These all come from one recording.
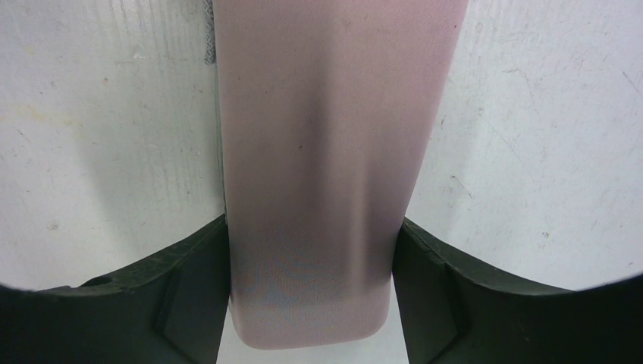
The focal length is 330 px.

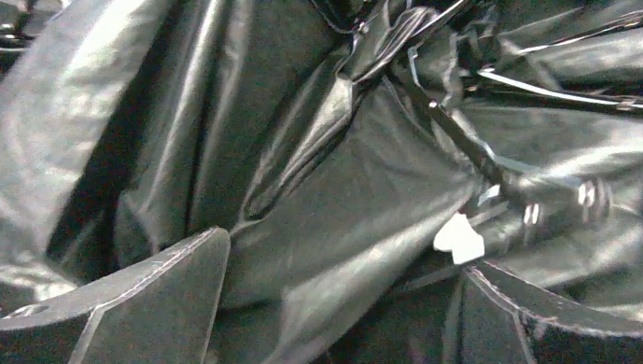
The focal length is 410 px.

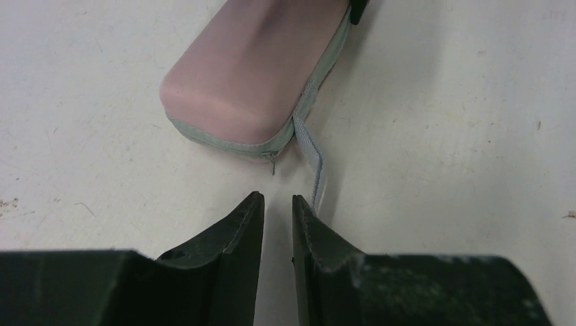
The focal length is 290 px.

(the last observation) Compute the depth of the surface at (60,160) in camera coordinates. 0.206 m
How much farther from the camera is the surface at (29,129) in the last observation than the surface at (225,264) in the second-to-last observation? 0.078 m
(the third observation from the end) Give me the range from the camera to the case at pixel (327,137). 0.094 m
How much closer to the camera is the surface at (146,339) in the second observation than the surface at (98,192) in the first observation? 0.056 m
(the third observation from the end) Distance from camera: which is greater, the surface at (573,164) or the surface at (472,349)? the surface at (573,164)
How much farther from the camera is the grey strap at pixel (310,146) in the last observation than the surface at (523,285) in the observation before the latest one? 0.064 m
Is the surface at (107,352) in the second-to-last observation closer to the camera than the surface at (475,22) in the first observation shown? yes
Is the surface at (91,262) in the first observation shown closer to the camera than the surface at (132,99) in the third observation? yes
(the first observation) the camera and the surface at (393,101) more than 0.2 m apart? no
